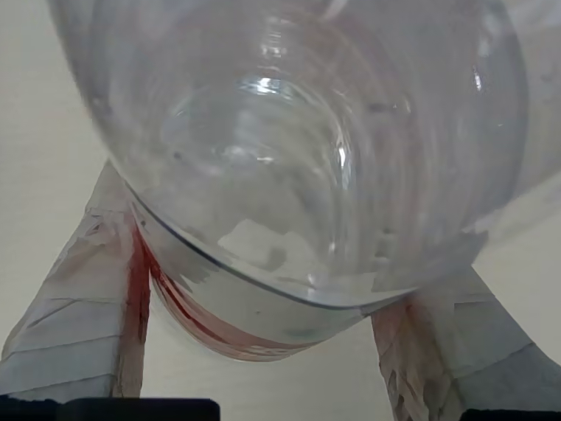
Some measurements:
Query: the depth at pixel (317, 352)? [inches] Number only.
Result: 10.0
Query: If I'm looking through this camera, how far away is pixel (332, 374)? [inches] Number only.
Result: 9.8
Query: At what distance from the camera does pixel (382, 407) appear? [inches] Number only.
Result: 9.7
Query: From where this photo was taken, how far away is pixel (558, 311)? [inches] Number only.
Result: 11.0
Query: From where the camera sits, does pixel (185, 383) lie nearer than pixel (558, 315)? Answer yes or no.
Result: yes
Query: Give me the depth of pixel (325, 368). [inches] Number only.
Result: 9.9
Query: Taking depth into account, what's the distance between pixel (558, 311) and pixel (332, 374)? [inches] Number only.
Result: 5.1
